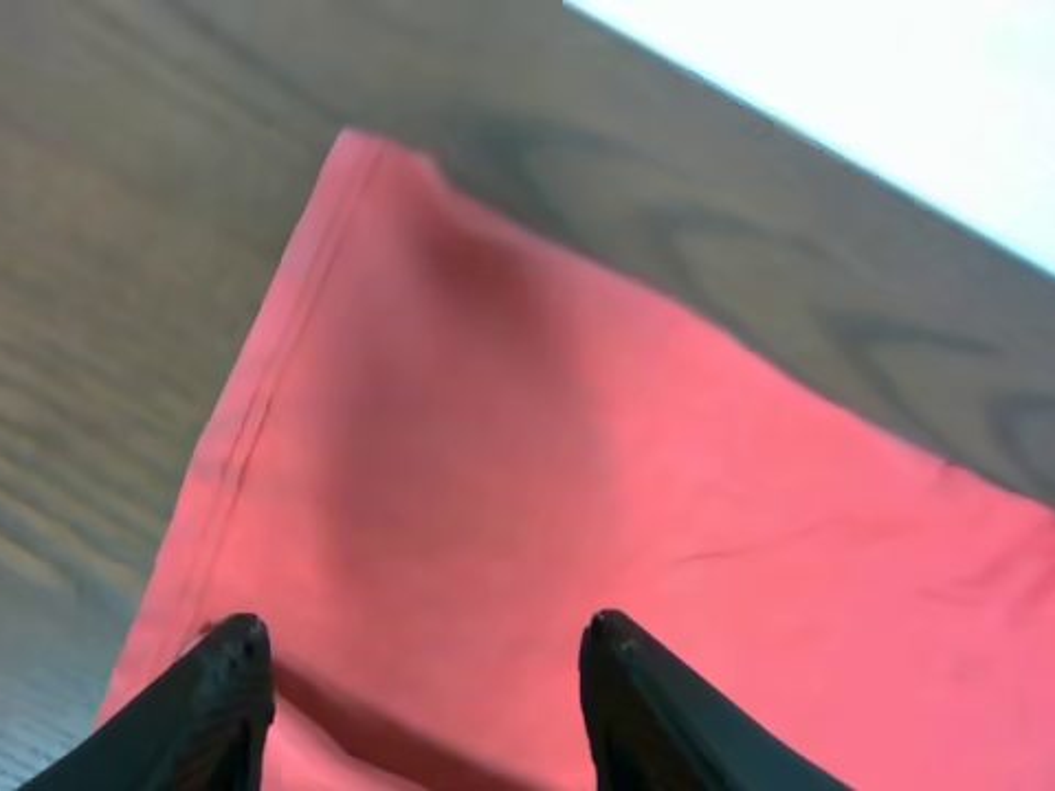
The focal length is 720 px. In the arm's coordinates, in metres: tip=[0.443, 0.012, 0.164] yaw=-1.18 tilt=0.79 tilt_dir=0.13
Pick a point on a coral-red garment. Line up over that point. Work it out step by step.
Coral-red garment: pixel (506, 453)
Where the gripper would land: (299, 626)
Error right in the picture ≈ 0.080 m
Error up in the picture ≈ 0.069 m
Picture right, in the arm's axes = (cos(yaw), sin(yaw)) = (cos(-1.18), sin(-1.18)) = (0.381, -0.925)
Picture up, in the arm's axes = (-sin(yaw), cos(yaw)) = (0.925, 0.381)
Move = error right × picture right + error up × picture up = 0.080 × (0.381, -0.925) + 0.069 × (0.925, 0.381) = (0.094, -0.048) m
Goal = tip + move = (0.443, 0.012) + (0.094, -0.048) = (0.537, -0.036) m
Distance to move = √(0.094² + (-0.048)²) = 0.106 m
Lined up before the move (within 0.02 m)? 0.106 ≥ 0.02, so no
